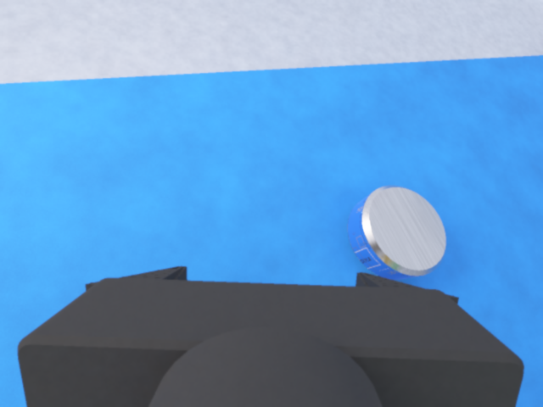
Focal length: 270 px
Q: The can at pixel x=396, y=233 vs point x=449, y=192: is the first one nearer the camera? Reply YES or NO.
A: YES
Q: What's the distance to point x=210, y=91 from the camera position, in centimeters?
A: 28.8 centimeters
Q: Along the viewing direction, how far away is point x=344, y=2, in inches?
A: 67.2 inches
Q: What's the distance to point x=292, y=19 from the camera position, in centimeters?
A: 151.2 centimeters
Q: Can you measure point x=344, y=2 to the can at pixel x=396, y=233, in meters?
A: 2.007 meters
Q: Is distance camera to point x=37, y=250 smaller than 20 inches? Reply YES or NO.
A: YES
